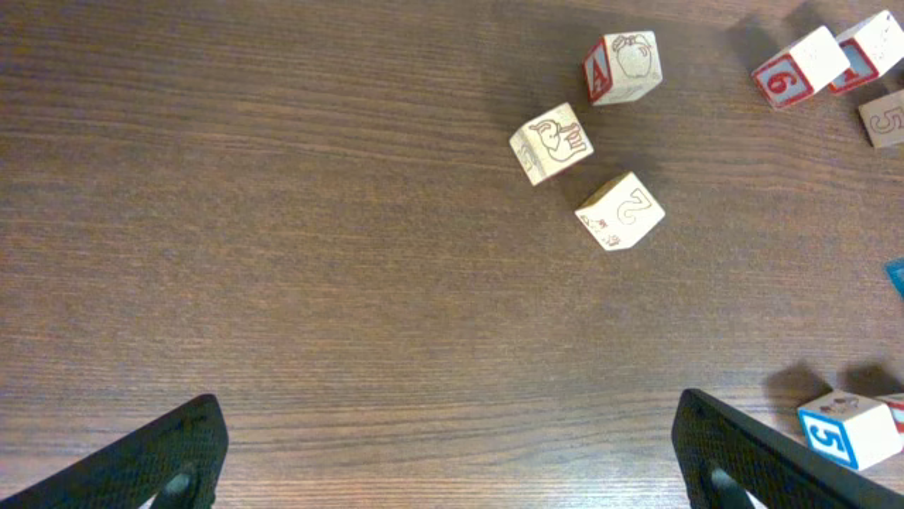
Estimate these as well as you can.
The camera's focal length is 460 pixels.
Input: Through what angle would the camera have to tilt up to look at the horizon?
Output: 82°.
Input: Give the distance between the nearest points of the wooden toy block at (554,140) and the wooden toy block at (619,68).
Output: 1.1 in.
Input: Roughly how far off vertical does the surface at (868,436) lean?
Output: 86°.
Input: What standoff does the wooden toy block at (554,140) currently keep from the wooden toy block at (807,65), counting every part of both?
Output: 5.4 in.
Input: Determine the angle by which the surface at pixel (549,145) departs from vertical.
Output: 86°.
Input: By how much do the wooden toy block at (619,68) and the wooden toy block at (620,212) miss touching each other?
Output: 1.9 in.
